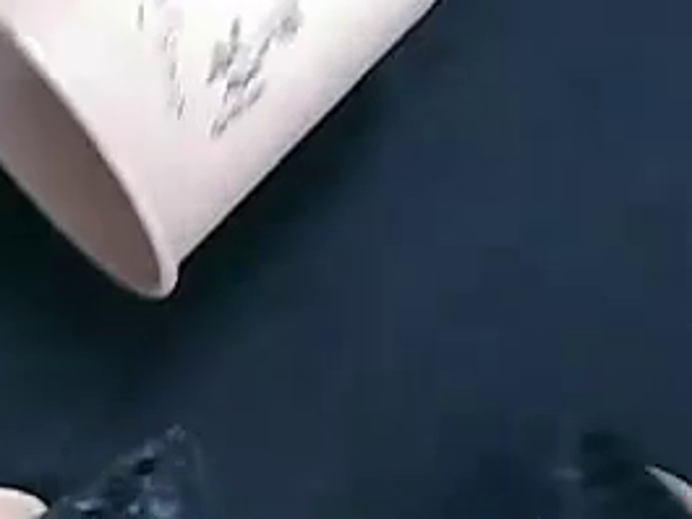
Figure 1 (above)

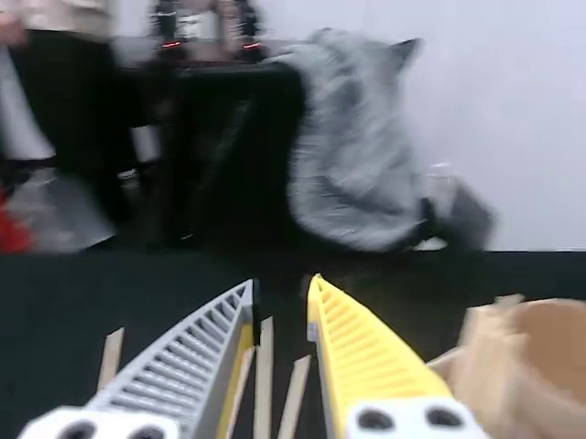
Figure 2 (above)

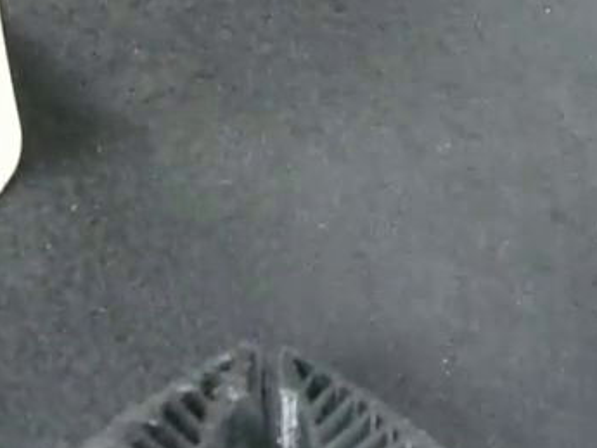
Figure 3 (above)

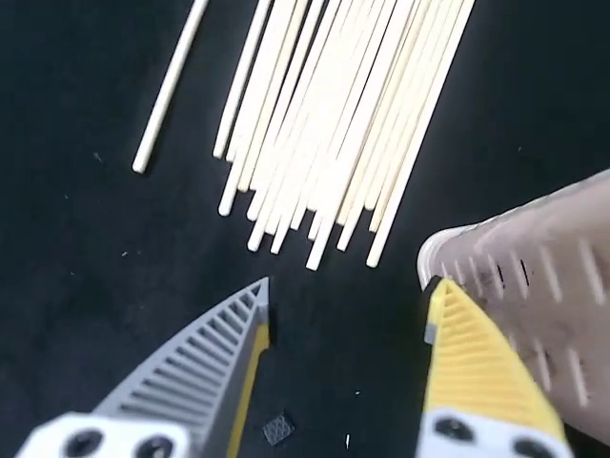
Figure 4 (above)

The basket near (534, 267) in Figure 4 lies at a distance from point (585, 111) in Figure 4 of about 0.160 meters.
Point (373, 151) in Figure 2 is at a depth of 0.507 meters.
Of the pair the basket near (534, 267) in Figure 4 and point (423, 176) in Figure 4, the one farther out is point (423, 176) in Figure 4.
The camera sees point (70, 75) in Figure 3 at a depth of 0.175 meters.
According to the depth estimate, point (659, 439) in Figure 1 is 0.322 meters from the camera.
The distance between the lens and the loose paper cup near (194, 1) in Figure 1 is 0.204 meters.
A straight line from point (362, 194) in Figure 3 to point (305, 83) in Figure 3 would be 0.030 meters long.
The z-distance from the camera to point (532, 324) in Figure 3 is 0.173 meters.
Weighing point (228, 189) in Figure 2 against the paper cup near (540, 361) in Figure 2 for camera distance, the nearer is the paper cup near (540, 361) in Figure 2.
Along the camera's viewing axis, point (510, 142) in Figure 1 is 0.299 meters out.
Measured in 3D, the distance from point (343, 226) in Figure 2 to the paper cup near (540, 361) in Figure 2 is 0.300 meters.
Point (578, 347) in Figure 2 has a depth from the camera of 0.249 meters.
